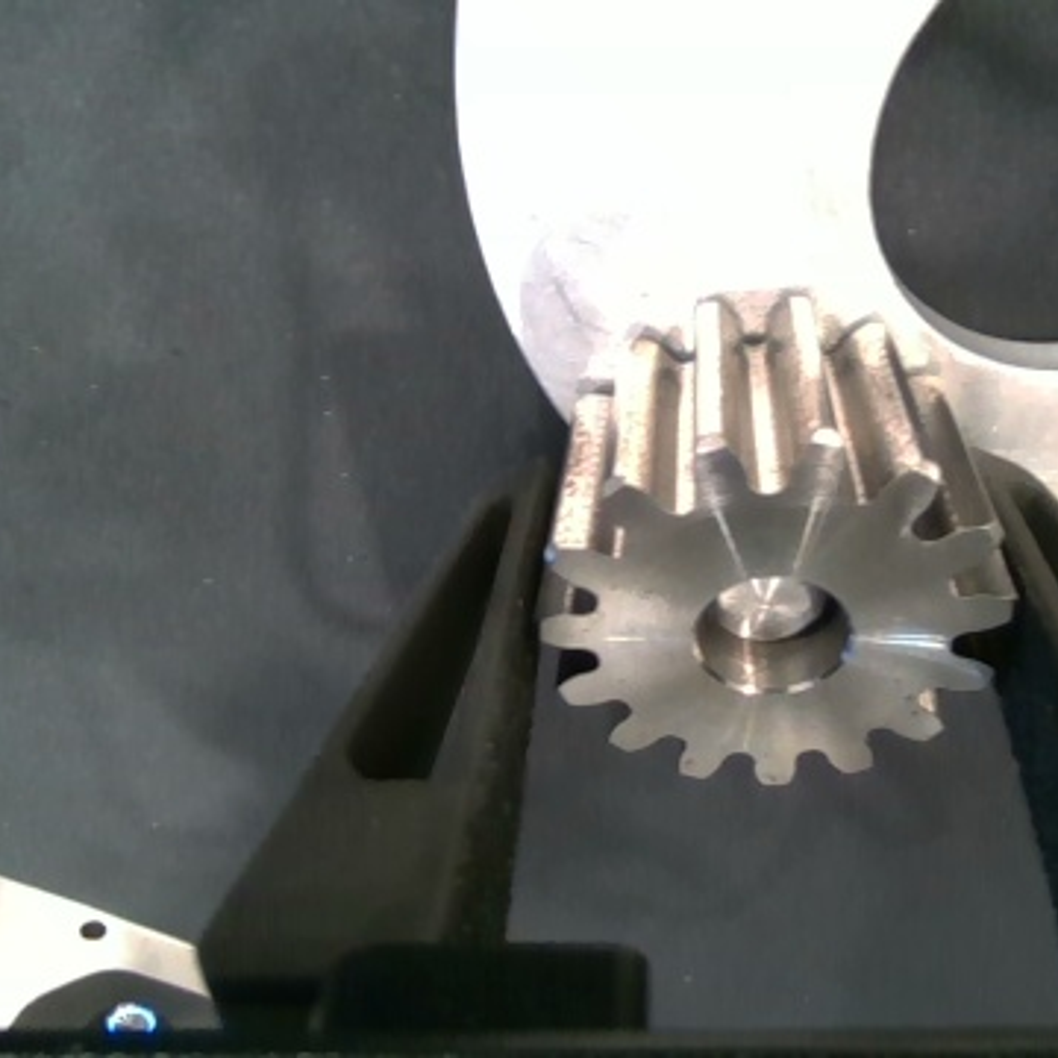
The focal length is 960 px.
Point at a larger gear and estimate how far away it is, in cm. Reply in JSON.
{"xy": [777, 533], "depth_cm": 9.2}
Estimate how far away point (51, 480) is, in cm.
14.3
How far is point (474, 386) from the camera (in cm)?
12.8
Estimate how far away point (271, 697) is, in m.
0.171
